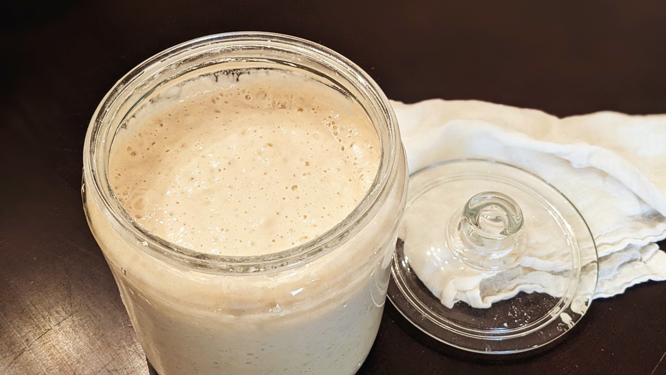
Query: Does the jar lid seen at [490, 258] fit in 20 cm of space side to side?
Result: Yes.
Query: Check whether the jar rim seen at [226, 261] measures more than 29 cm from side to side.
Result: No.
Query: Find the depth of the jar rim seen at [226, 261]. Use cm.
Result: Roughly 38.7 cm.
